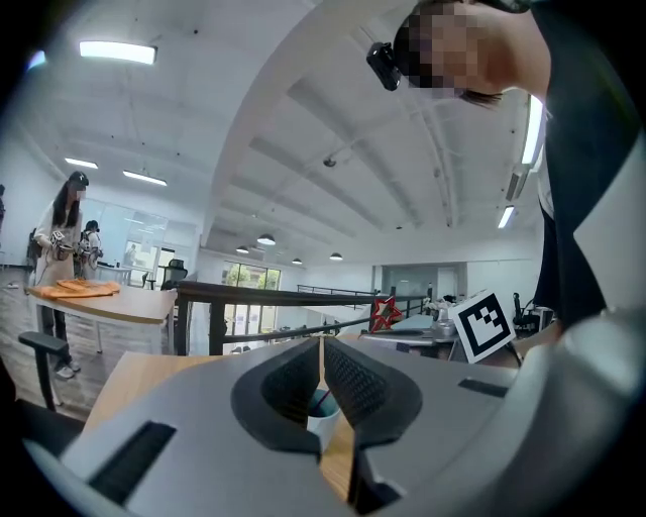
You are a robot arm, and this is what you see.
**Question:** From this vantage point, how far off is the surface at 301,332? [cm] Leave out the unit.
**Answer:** 102.8

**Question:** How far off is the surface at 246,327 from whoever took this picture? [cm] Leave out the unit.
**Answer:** 811.0

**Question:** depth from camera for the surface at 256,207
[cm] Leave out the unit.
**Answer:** 528.3

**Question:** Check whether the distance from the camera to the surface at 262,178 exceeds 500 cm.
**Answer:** No

